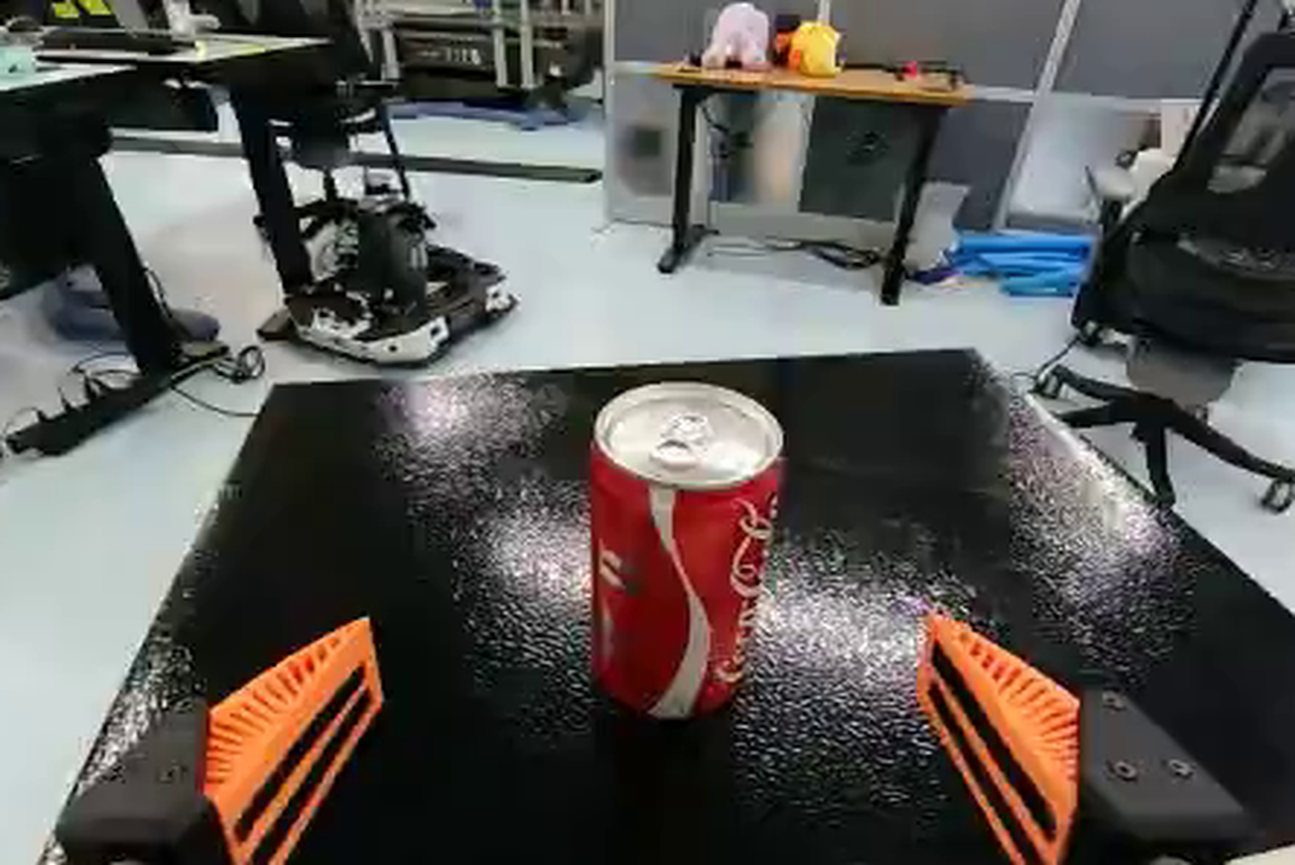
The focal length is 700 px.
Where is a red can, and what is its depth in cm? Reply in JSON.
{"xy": [682, 560], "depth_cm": 20.1}
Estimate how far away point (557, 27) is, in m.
4.975
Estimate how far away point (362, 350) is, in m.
2.019
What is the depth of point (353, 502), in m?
0.333
